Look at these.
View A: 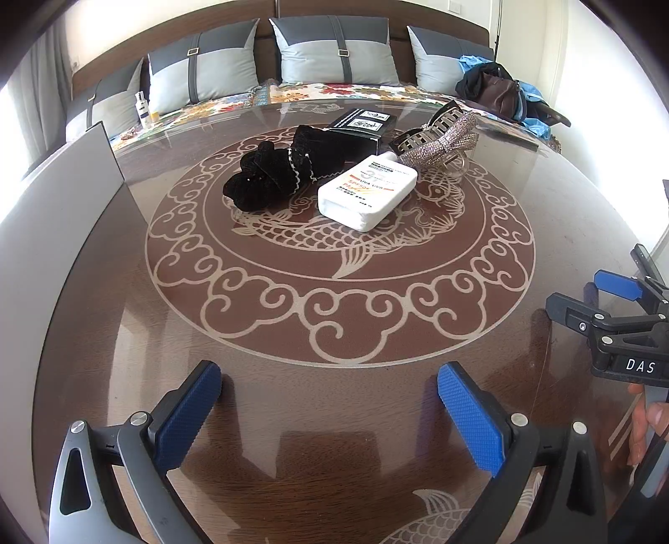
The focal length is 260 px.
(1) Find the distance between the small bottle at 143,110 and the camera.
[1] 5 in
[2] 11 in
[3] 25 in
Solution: 3
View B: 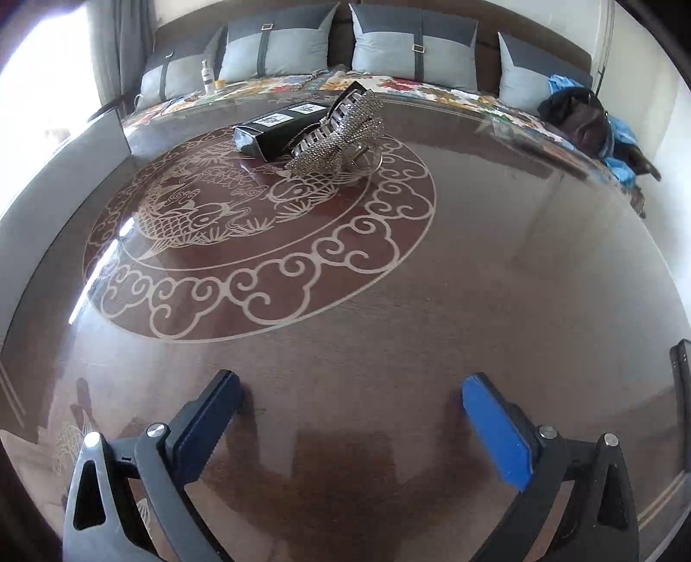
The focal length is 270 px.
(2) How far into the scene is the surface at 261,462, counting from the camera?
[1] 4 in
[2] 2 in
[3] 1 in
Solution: 1
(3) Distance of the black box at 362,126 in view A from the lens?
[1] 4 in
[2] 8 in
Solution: 2
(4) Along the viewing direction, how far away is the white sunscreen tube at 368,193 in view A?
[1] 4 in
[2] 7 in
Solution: 2
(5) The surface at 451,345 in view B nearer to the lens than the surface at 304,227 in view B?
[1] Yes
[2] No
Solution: 1
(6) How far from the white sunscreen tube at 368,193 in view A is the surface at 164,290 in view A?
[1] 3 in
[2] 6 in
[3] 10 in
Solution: 2
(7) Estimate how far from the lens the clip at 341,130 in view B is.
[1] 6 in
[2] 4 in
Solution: 1
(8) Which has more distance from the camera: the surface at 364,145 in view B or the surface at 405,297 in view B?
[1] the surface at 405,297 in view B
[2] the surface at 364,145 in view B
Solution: 2
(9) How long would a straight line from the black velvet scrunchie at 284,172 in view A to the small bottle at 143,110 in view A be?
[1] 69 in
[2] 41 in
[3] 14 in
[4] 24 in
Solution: 2
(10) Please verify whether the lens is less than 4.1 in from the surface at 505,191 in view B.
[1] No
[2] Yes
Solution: 1
